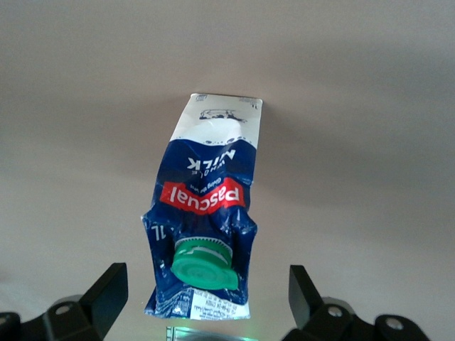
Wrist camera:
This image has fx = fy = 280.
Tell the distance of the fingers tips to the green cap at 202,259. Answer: approx 38 millimeters
